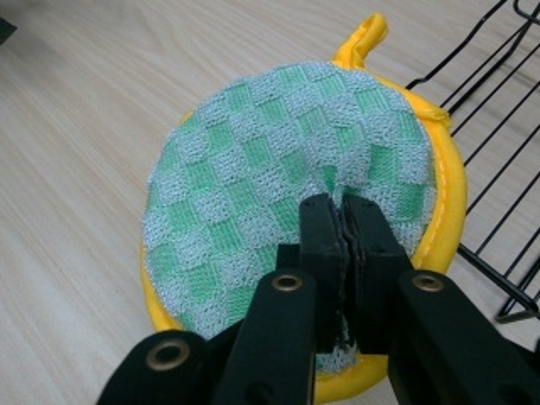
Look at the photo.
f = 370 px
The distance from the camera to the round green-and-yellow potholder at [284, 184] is 4 inches.
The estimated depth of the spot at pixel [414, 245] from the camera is 4 inches.
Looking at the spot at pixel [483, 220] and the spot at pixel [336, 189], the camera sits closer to the spot at pixel [336, 189].
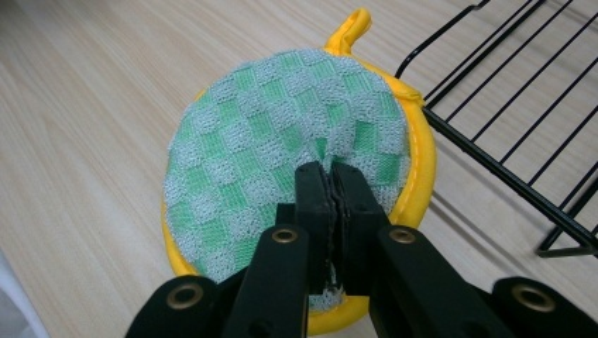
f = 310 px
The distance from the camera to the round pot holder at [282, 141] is 4 inches.
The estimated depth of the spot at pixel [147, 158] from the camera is 8 inches.
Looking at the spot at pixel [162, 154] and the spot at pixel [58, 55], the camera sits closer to the spot at pixel [162, 154].
